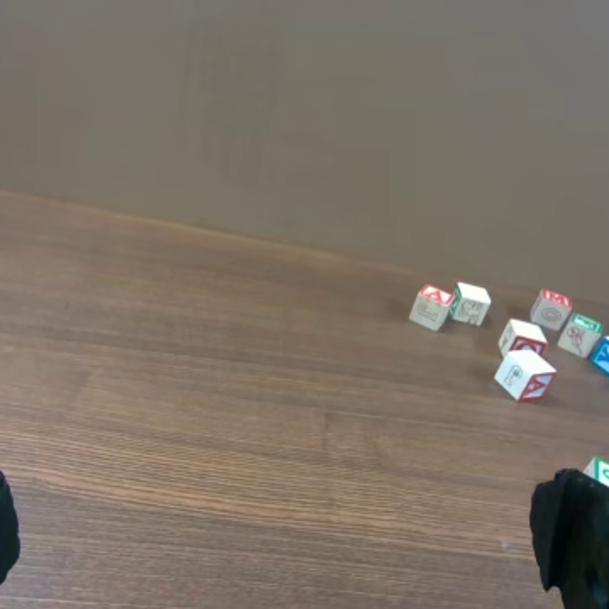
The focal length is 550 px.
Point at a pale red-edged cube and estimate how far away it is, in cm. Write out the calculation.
Position in the image: (521, 337)
Edges: (501, 337), (543, 337)
Apparent size = 543 − 501 = 42 px
Real size ≈ 3.6 cm
Depth = focal length × real size / apparent size = 550 × 3.6 / 42 = 47.1 cm
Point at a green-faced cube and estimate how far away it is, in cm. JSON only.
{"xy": [581, 335], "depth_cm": 54.1}
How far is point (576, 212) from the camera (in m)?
0.619
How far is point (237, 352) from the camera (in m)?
0.427
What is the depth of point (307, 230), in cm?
62.7
